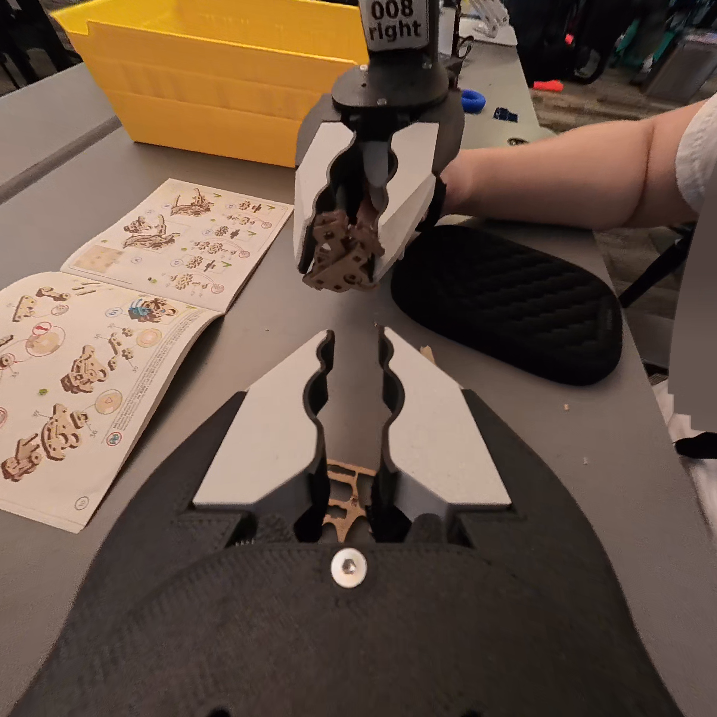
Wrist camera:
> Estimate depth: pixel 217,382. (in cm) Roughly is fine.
20
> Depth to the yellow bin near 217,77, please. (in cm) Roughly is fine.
29
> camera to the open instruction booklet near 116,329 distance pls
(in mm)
199
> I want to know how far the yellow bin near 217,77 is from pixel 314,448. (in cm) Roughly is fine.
38
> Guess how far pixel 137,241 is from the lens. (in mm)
266
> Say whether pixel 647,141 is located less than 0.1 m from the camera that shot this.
no
